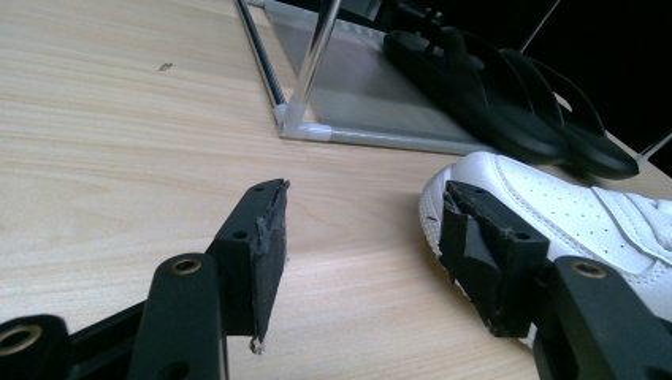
<question>Give a pixel on a white shoe, and its distance along the optical axis in centimetres.</question>
<answer>(555,206), 16.0 cm</answer>
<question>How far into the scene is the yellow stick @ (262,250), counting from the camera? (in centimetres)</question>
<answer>I don't see any yellow stick in this image.</answer>
